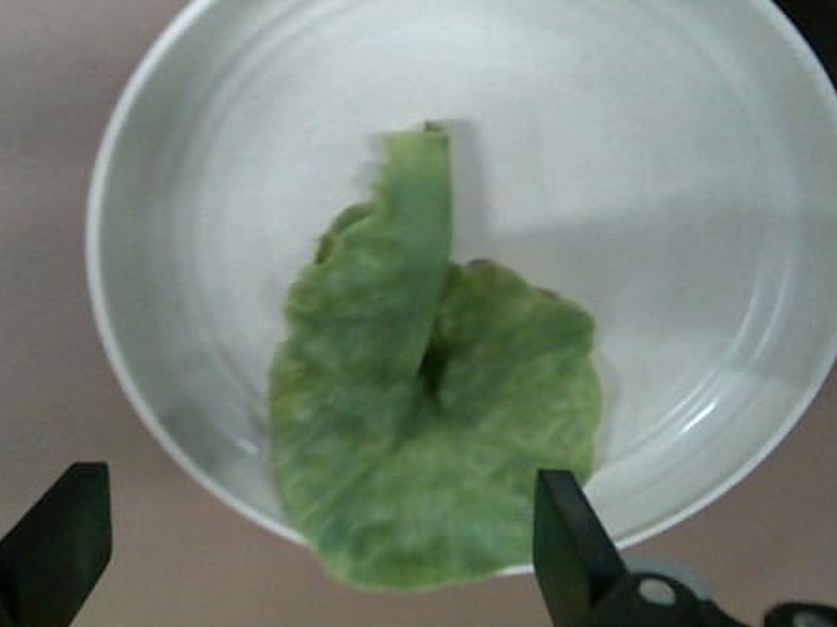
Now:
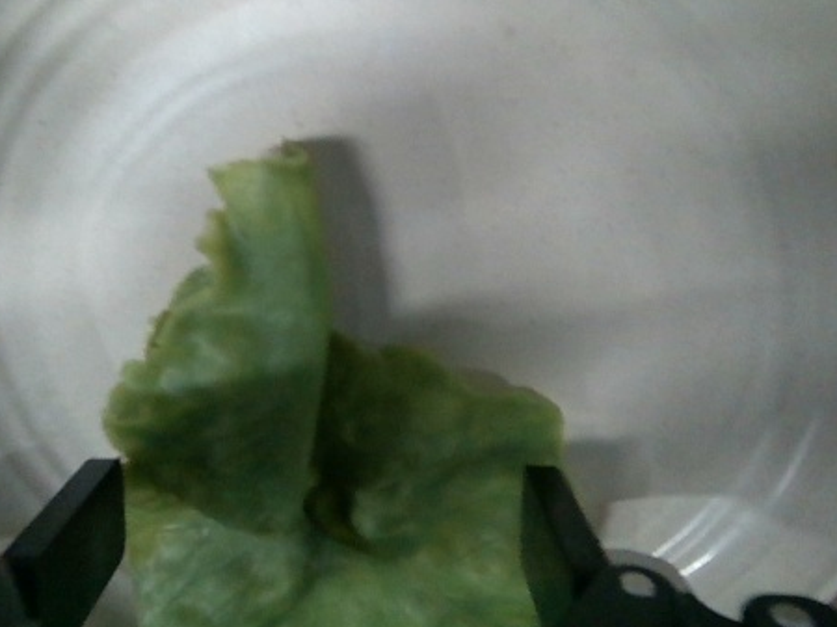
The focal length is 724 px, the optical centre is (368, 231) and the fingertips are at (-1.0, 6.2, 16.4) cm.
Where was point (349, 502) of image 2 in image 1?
[437, 382]
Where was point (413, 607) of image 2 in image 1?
[475, 462]
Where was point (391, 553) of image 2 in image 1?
[462, 423]
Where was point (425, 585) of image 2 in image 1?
[484, 447]
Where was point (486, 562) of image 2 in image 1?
[531, 431]
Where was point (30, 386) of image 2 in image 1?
[211, 286]
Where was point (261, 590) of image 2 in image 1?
[369, 443]
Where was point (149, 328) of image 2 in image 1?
[315, 244]
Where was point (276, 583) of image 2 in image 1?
[381, 437]
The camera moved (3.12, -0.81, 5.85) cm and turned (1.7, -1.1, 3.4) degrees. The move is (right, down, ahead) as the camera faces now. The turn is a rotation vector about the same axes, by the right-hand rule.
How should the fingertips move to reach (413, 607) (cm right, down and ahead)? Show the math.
In image 1: (475, 462)
Lens distortion: small
Without the rotation = (475, 462) rotated by (-1.7, 1.1, -3.4) degrees = (505, 479)
Parallax in y = 479 - 607 = -128 px
Pixels from centre = 479 - 231 = 248 px
Depth = (focal length × move down - pixels from centre × move ahead) / parallax = (724 × (-0.81) - 248 × 5.85) / (-128) = (-586.44 - 1450.8) / (-128) = -2037.24 / (-128) = 15.9 cm
Right of the camera = (x - centre x) × depth / focal length = (413 - 368) × 15.9 / 724 = 1.0 cm
Down from the camera = (y - centre y) × depth / focal length = (607 - 231) × 15.9 / 724 = 8.3 cm
Offset = (right, down, depth) - fingertips = (1.0, 8.3, 15.9) - (-1.0, 6.2, 16.4) = (2.0, 2.1, -0.5) cm
If I closed now, would that point be between the fingertips? no
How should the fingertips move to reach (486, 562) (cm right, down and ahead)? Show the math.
In image 1: (531, 431)
Lens distortion: small
Without the rotation = (531, 431) rotated by (-1.7, 1.1, -3.4) degrees = (560, 445)
Parallax in y = 445 - 562 = -117 px
Pixels from centre = 445 - 231 = 214 px
Depth = (focal length × move down - pixels from centre × move ahead) / parallax = (724 × (-0.81) - 214 × 5.85) / (-117) = (-586.44 - 1251.9) / (-117) = -1838.34 / (-117) = 15.7 cm
Right of the camera = (x - centre x) × depth / focal length = (486 - 368) × 15.7 / 724 = 2.6 cm
Down from the camera = (y - centre y) × depth / focal length = (562 - 231) × 15.7 / 724 = 7.2 cm
Offset = (right, down, depth) - fingertips = (2.6, 7.2, 15.7) - (-1.0, 6.2, 16.4) = (3.6, 1.0, -0.7) cm
If I closed now, would that point be between the fingertips? maybe
